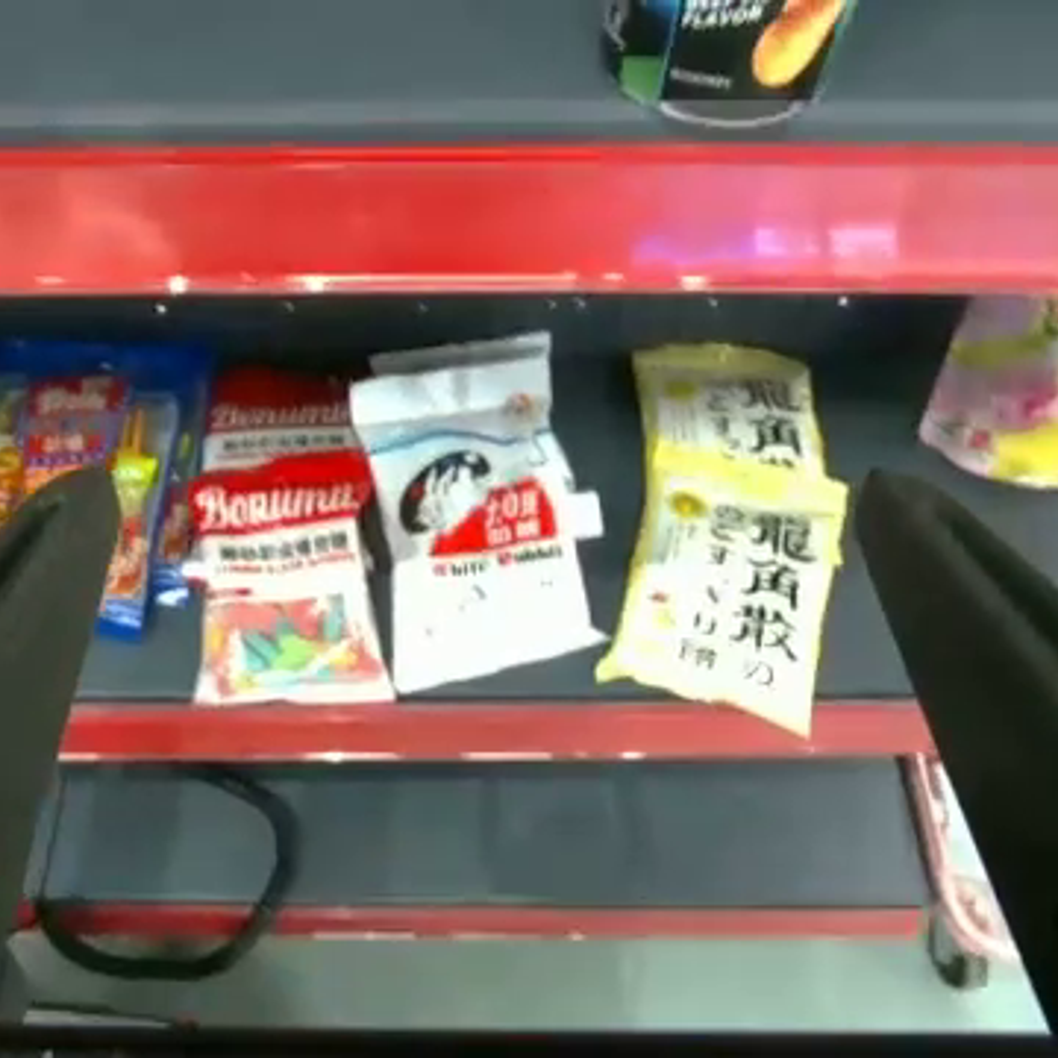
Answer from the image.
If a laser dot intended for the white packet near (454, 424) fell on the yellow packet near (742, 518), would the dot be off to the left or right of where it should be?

right

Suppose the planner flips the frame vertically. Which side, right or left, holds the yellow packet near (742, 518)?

right

